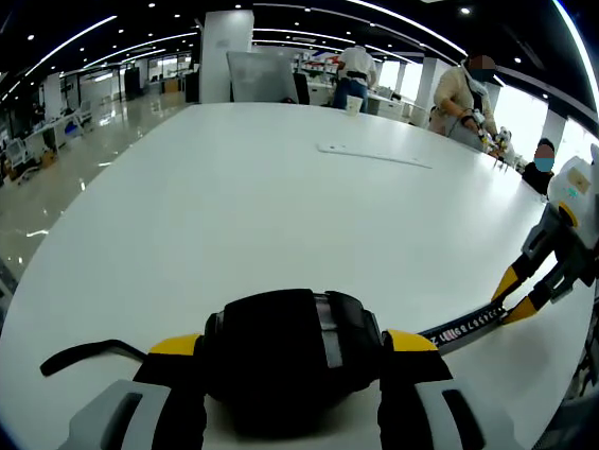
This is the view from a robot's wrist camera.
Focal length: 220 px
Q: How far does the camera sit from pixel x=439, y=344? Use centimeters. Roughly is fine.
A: The camera is 14 cm from pixel x=439, y=344.
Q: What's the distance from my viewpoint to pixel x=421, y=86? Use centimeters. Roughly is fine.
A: About 401 cm from the camera.
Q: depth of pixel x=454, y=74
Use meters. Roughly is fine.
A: Around 0.94 m.
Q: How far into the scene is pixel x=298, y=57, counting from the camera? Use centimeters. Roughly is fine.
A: Approximately 465 cm.
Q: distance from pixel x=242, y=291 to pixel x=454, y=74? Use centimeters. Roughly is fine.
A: It comes to 166 cm.
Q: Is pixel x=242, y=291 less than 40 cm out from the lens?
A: Yep.
